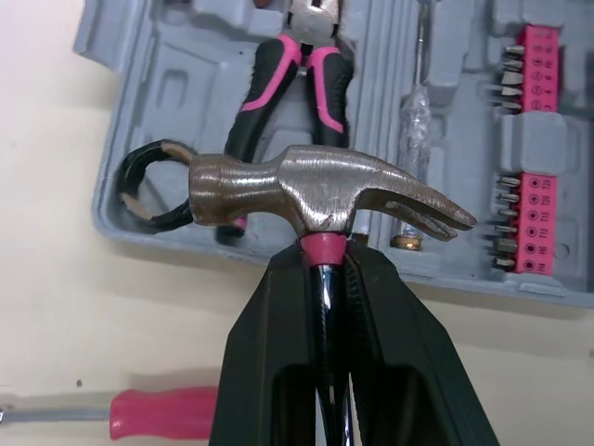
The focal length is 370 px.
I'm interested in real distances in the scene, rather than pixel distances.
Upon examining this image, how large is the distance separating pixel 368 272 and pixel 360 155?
1.32 inches

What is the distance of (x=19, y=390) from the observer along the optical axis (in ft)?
0.60

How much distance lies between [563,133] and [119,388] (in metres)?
0.25

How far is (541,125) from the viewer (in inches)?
6.84

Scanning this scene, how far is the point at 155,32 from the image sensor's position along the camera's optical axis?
188mm

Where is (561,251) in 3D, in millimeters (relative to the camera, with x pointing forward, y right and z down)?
(182, 136, 14)

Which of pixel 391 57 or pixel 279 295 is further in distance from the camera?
pixel 391 57

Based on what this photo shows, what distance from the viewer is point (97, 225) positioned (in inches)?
6.50

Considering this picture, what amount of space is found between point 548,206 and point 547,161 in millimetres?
22

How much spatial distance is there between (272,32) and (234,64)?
0.084 ft

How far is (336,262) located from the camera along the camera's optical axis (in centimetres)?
9.0

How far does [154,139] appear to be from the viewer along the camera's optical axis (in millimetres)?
185

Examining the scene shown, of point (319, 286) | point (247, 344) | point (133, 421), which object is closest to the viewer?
point (247, 344)

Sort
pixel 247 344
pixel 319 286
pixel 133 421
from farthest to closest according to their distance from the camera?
pixel 133 421 → pixel 319 286 → pixel 247 344

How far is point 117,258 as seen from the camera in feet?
0.62

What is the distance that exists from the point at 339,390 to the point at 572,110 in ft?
0.65

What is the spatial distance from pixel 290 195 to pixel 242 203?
1.2 centimetres

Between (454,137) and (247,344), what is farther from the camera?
(454,137)

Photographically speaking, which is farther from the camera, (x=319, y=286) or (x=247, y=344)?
(x=319, y=286)

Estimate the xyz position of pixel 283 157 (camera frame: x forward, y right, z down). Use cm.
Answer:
(9.6, -0.3, -1.7)

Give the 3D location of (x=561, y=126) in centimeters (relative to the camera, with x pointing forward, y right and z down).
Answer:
(17.4, 13.1, -4.7)

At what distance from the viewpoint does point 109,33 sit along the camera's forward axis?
0.572 feet

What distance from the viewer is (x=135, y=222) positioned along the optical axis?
0.17 metres
